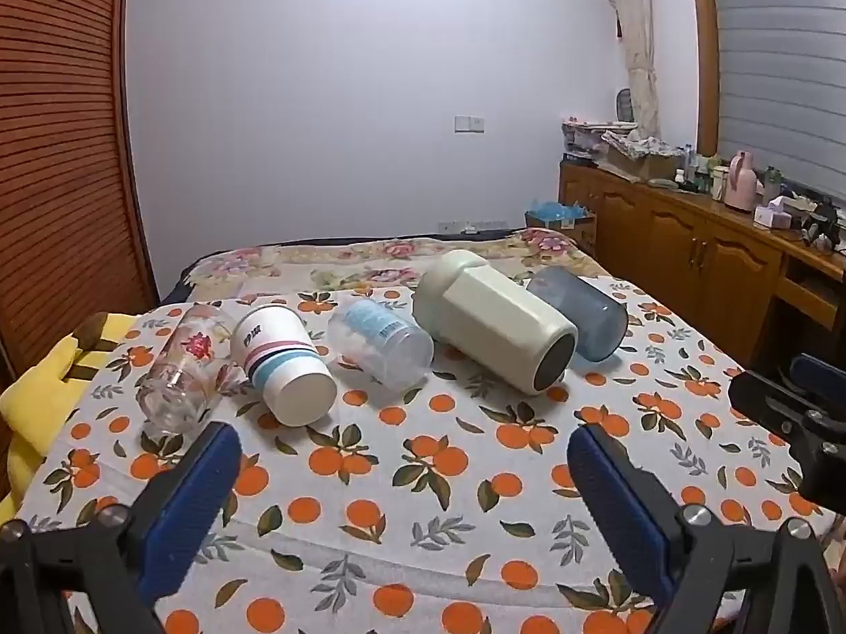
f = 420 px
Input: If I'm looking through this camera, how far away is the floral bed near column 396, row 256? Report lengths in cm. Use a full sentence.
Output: From the lens, the floral bed near column 396, row 256 is about 141.6 cm away.
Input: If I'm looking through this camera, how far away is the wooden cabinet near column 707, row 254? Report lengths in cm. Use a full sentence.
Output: From the lens, the wooden cabinet near column 707, row 254 is about 128.6 cm away.
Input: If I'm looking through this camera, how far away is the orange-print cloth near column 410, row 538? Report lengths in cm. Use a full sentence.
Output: From the lens, the orange-print cloth near column 410, row 538 is about 21.5 cm away.
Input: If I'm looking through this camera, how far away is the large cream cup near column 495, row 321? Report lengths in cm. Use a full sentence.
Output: From the lens, the large cream cup near column 495, row 321 is about 32.6 cm away.
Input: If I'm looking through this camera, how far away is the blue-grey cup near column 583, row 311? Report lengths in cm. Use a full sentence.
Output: From the lens, the blue-grey cup near column 583, row 311 is about 36.5 cm away.
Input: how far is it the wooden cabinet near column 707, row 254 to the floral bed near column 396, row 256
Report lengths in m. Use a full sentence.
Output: A string stretched from the wooden cabinet near column 707, row 254 to the floral bed near column 396, row 256 would measure 1.195 m.
